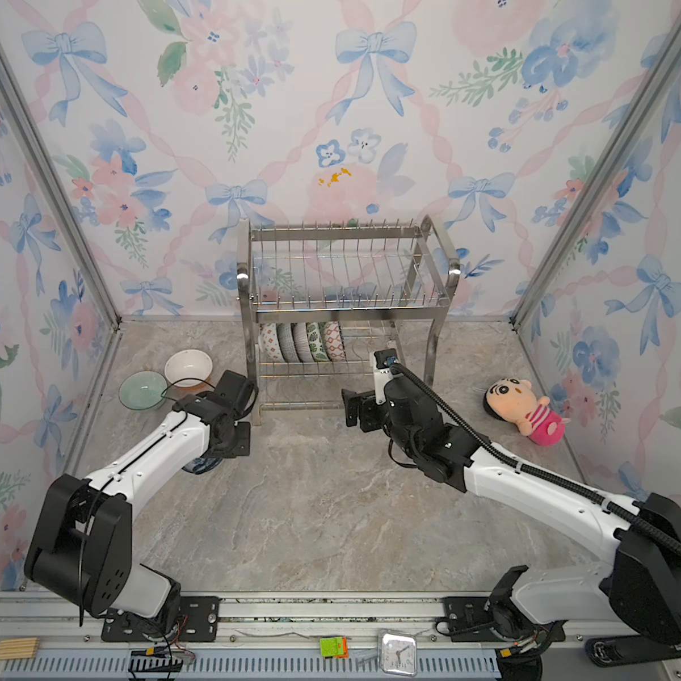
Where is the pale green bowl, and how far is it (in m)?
(141, 388), 1.028 m
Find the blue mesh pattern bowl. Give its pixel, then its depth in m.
(334, 341), 1.024 m
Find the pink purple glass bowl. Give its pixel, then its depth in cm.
(303, 347), 102.3 cm
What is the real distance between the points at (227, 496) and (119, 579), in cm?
44.5
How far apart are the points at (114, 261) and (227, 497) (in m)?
0.69
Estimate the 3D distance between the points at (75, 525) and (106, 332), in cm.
86.8
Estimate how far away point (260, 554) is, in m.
0.83
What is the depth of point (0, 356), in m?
0.78
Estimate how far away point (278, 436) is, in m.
0.99
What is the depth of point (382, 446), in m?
0.98
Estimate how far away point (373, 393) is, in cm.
73.4
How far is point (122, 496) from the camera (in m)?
0.46
